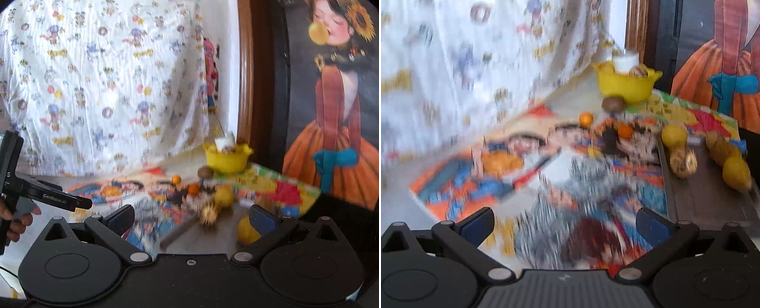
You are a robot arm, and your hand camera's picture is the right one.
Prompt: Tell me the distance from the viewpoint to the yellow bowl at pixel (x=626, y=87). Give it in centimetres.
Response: Roughly 58.6 cm

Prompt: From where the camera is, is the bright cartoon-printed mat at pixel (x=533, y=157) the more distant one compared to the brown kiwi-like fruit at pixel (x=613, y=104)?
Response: No

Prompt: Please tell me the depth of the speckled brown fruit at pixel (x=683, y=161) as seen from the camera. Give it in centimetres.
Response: Roughly 33.7 cm

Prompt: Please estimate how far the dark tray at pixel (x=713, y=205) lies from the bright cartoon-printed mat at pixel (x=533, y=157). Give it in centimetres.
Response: Roughly 32.2 cm

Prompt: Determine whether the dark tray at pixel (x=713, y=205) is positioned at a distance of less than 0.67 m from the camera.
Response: Yes

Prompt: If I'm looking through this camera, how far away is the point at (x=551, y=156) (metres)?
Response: Roughly 0.391 m

